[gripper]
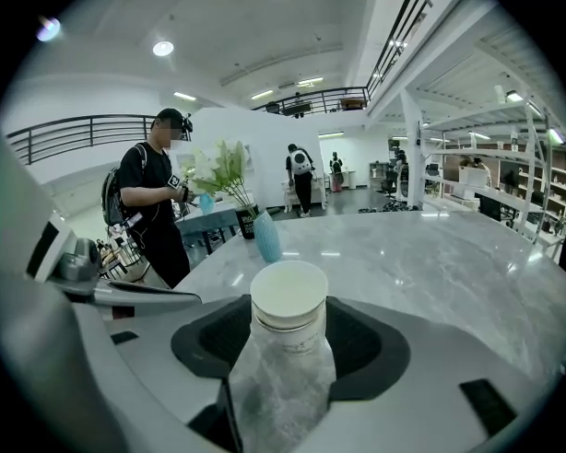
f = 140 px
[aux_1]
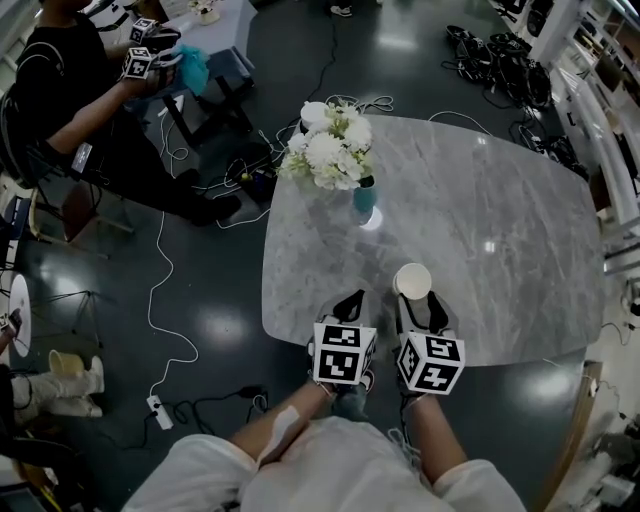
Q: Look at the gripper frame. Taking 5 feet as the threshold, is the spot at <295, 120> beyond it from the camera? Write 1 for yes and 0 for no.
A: 1
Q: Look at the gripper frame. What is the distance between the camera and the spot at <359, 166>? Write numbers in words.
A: Fourteen feet.
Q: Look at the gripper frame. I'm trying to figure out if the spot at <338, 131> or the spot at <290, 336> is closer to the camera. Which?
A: The spot at <290, 336>.
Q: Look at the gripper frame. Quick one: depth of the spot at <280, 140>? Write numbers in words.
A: Ten feet.
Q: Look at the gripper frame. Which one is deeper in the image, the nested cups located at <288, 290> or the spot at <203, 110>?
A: The spot at <203, 110>.
